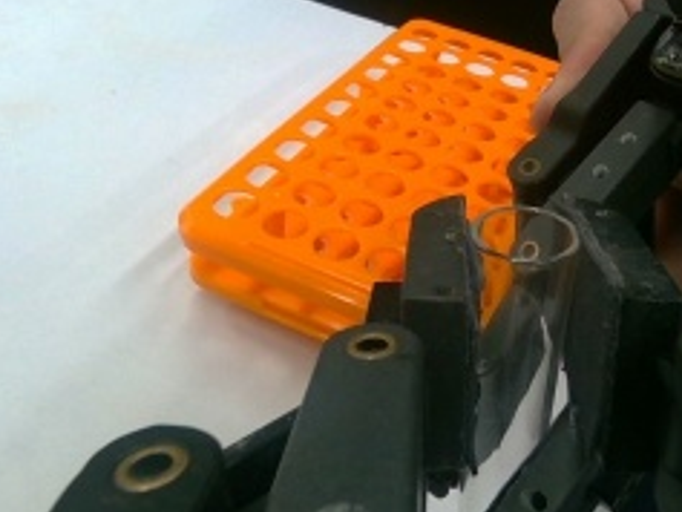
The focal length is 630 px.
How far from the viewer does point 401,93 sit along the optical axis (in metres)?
0.330

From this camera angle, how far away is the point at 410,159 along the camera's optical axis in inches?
11.47

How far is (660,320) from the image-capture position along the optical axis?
7.1 centimetres

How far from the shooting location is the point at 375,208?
262 millimetres

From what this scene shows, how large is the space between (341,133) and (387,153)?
2.5cm

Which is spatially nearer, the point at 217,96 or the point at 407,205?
the point at 407,205

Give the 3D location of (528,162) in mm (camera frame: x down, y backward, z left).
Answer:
(-21, -132, -41)

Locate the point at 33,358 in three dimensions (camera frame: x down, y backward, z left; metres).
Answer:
(0.038, -0.258, 0.114)

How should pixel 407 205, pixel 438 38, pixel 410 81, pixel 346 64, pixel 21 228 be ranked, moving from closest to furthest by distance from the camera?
pixel 407 205 → pixel 21 228 → pixel 410 81 → pixel 438 38 → pixel 346 64

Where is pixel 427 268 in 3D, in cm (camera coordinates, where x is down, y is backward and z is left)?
(0.2, -8.3, -1.2)

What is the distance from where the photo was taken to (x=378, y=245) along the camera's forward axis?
0.243m

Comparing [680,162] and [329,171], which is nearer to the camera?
[680,162]

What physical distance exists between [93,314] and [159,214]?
0.066 m

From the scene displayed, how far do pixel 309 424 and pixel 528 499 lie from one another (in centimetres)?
4.3

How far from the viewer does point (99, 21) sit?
0.464 meters

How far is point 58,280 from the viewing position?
11.30 inches

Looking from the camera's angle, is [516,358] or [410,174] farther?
[410,174]

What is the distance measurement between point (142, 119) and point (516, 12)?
801mm

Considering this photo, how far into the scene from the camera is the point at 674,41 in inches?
4.86

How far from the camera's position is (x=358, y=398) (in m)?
0.065

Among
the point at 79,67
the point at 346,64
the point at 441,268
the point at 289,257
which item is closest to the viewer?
the point at 441,268

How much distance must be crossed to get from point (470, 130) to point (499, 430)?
24.9cm

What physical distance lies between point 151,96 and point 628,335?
37.3 cm
